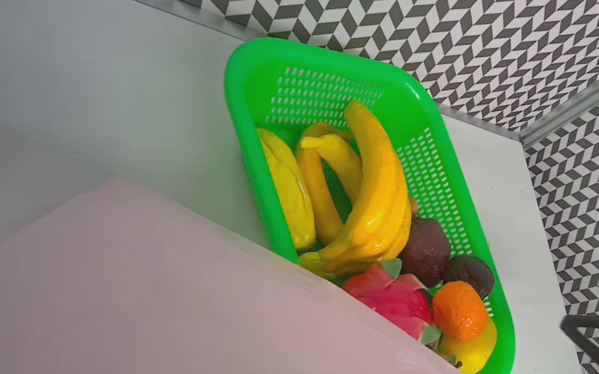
Report the depth value at the surface at (439, 75). Answer in cm. Roughly is fine. Just the number.
59

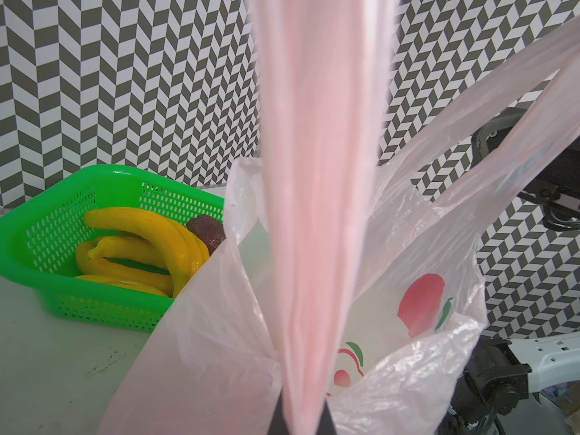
Report the depth value at the surface at (77, 331). Answer in cm. Roughly is fine. Just the number.
29

